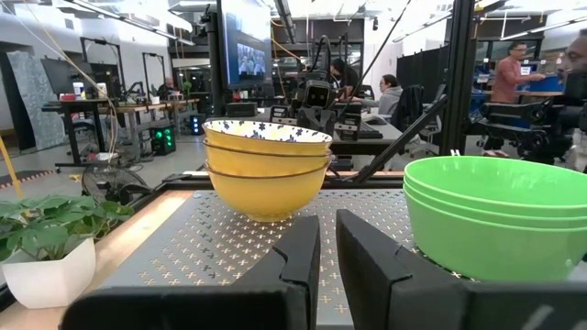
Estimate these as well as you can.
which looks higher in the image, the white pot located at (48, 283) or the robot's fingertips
The robot's fingertips.
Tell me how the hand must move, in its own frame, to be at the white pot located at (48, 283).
302 millimeters left, then 190 millimeters down, then 180 millimeters forward.
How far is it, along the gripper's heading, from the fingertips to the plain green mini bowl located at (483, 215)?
~54 millimeters.
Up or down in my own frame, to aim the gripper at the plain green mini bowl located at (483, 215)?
Down.
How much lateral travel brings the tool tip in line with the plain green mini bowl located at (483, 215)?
98 millimeters right.
